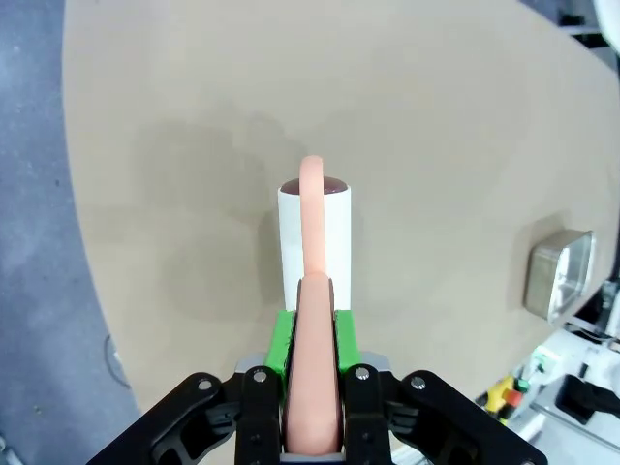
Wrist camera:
> Work out which of the lint roller at (315,242) and the spot at pixel (500,210) is closer to the camera.
lint roller at (315,242)
> How long would a straight line from the spot at pixel (160,368) to the lint roller at (315,242) be? (Unit: m) Just the number.
0.168
> Depth estimate for the spot at pixel (11,302), please. (Unit: m) Just the number.
0.814
> Give an estimate of the distance between the spot at pixel (313,445) and the spot at pixel (94,441). (Unit: m) Just the number.
1.453
> depth of the spot at pixel (160,368)
(Unit: m) Just the number.
0.240
> From this vantage point, how far off is the spot at pixel (314,421)? (Unit: m) Just the number.
0.093
> What's the depth to the spot at pixel (94,441)? (Unit: m) Just the number.
1.026
> Could you work out the distance between the spot at pixel (485,108) and the spot at pixel (314,421)? (Unit: m) Just the number.
0.377
